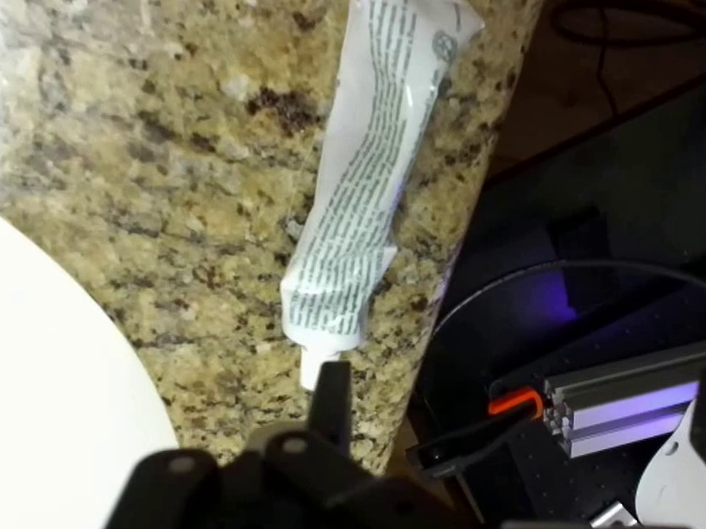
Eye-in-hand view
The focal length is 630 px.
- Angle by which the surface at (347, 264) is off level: 16 deg
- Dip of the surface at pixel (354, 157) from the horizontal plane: 67 deg
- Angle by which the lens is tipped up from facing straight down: 26 deg
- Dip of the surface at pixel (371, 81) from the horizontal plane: 71 deg
